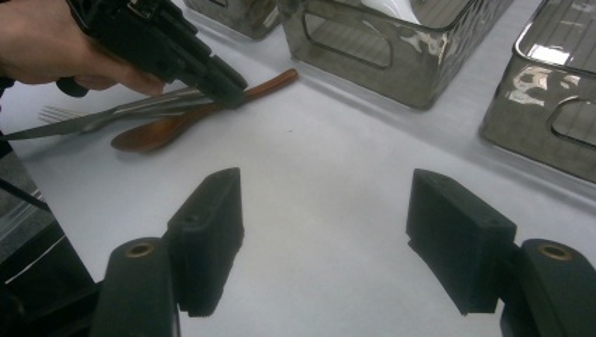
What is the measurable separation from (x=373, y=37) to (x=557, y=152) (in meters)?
0.186

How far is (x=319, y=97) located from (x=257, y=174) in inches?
3.61

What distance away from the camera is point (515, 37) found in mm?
267

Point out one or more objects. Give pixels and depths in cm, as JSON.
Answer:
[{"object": "fork", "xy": [106, 117], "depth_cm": 30.7}]

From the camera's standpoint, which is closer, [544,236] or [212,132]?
[544,236]

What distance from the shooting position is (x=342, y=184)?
0.754 feet

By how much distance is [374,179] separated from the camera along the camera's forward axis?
0.227m

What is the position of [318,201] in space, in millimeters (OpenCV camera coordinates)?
(15, 24, 227)

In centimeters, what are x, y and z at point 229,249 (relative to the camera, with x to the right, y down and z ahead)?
(-1.9, 2.2, 8.5)

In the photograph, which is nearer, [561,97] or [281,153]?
[561,97]

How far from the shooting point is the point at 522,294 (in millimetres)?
61

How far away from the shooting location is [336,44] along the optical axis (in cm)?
30.0

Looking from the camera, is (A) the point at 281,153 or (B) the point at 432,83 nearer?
(B) the point at 432,83

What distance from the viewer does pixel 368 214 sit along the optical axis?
0.214 metres

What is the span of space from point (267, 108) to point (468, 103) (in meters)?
0.169

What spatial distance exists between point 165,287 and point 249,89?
26.7cm

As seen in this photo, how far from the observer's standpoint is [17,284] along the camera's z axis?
11.93 inches

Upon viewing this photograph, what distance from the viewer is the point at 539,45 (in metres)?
0.256
